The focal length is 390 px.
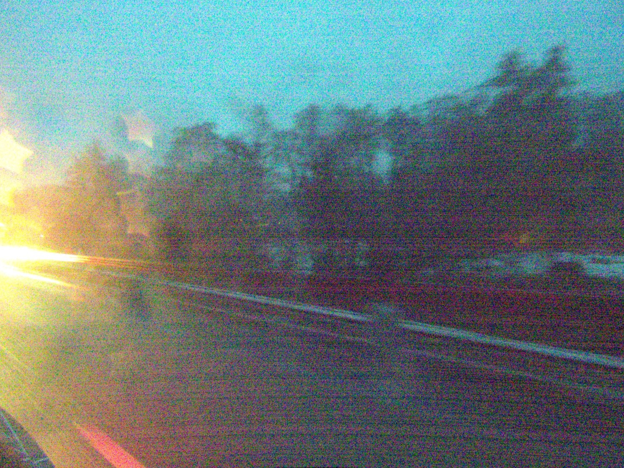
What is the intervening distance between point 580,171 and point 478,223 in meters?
10.2

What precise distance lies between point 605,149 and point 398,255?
28823mm

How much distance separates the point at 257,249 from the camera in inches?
2134

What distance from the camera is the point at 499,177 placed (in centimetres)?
3418

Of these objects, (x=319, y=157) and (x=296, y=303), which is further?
(x=319, y=157)

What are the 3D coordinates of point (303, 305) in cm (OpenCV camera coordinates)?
(-72, 629, 3517)

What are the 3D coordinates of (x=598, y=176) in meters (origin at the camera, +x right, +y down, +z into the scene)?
(26.14, -5.14, 35.10)

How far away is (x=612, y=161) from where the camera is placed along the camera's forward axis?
34.9 meters

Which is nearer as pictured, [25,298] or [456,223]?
[25,298]

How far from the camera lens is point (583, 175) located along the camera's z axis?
118 feet

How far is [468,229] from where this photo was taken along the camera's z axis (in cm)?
3855

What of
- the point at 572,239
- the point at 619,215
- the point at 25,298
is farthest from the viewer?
the point at 619,215

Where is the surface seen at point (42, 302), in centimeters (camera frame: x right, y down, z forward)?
(-645, 159, 945)

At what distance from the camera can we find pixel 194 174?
52.9 meters

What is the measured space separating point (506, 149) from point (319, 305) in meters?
25.2

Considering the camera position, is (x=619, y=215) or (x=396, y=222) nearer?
(x=396, y=222)

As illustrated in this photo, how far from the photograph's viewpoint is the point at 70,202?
2744 inches

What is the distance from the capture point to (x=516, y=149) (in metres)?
41.2

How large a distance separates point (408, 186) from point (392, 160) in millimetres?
9285

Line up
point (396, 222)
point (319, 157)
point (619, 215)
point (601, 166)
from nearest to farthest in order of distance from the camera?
1. point (601, 166)
2. point (319, 157)
3. point (396, 222)
4. point (619, 215)

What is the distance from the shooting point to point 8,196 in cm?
2882

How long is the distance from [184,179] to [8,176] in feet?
88.3

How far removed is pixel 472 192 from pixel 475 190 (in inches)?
120
